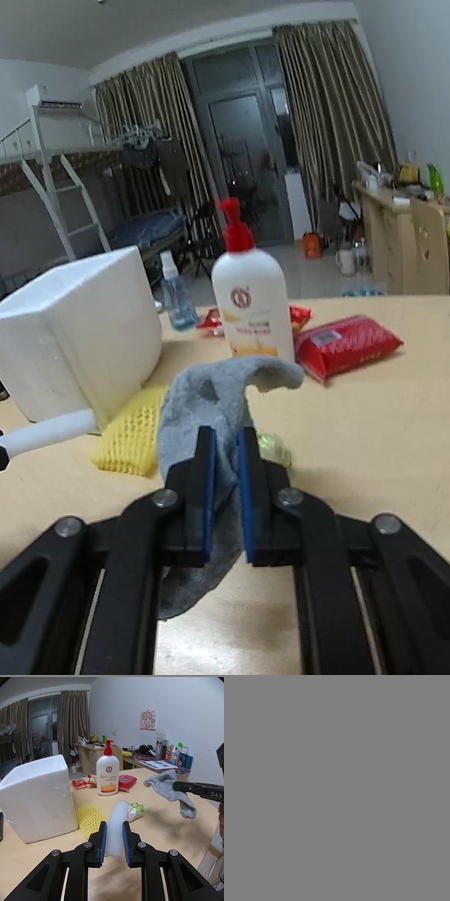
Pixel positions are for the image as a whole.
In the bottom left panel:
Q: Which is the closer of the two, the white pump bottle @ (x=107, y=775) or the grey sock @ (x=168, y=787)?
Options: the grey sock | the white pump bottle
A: the grey sock
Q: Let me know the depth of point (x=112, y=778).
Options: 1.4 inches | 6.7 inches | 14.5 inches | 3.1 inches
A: 14.5 inches
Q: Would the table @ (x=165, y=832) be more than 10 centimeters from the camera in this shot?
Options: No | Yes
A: Yes
